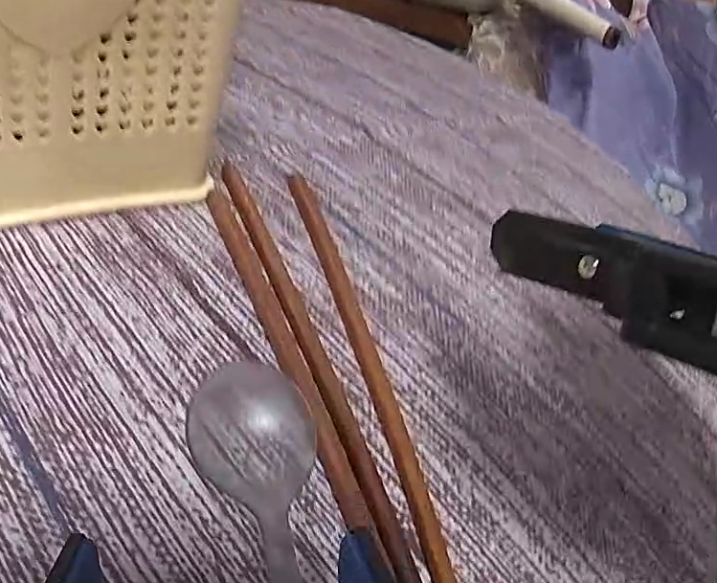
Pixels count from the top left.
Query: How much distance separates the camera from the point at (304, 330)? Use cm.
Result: 19.2 cm
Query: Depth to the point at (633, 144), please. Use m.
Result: 0.880 m
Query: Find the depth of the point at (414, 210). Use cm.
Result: 28.5 cm
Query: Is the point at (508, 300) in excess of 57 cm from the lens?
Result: No
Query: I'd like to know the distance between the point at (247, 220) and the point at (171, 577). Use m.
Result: 0.149 m
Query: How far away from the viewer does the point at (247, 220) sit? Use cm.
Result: 23.3 cm
